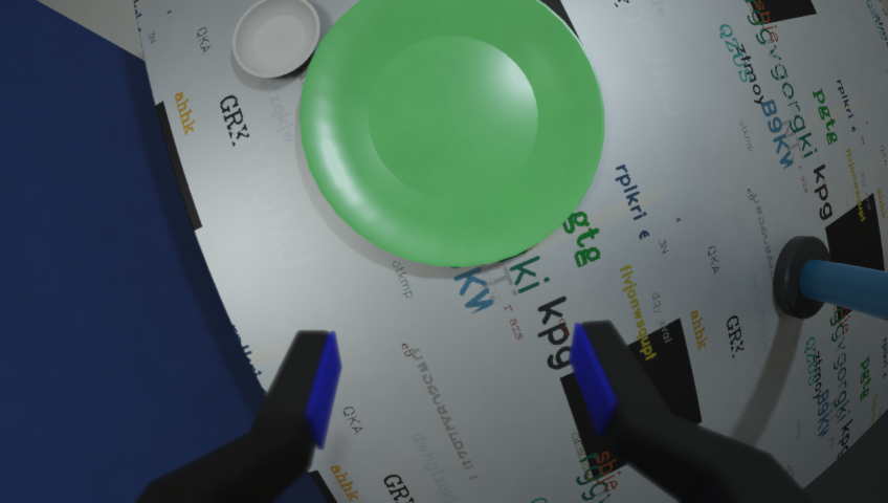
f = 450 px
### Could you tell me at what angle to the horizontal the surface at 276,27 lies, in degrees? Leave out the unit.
0

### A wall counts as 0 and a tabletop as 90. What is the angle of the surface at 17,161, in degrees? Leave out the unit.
0

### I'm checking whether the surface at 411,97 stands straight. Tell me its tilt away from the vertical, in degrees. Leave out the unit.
90

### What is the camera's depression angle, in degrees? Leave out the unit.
85

